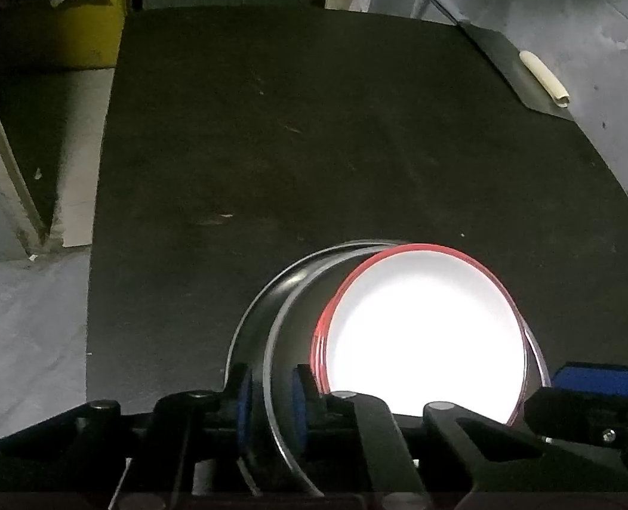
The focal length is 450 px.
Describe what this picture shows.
A dark gripper reaches over a black tabletop toward round metal dishes and red-rimmed white plates, with a grey floor visible around the table.

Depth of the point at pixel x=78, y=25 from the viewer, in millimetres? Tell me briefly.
It's about 1275 mm away.

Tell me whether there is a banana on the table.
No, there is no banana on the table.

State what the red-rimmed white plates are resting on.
The red-rimmed white plates are resting on round metal dishes.

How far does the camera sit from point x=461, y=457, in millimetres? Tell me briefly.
Its depth is about 75 mm.

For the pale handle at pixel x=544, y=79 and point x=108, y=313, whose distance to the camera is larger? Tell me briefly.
That's the pale handle at pixel x=544, y=79.

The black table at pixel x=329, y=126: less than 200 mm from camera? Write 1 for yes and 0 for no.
0

